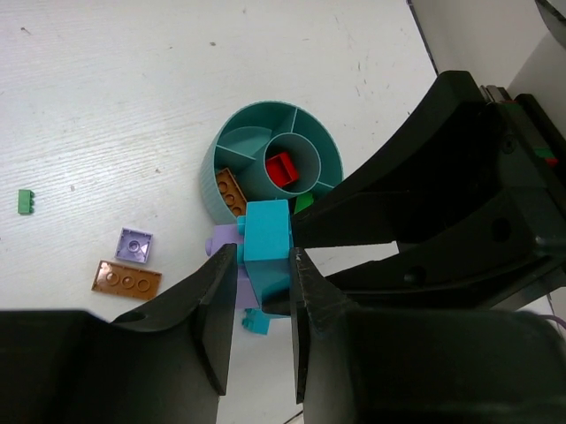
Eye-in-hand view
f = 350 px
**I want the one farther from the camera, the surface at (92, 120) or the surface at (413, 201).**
The surface at (92, 120).

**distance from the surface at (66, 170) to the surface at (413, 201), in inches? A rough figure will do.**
14 inches.

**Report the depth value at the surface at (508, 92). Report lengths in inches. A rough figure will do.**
5 inches.

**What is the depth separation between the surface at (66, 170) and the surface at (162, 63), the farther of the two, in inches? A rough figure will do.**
2 inches.

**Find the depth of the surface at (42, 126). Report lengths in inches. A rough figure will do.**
14 inches.

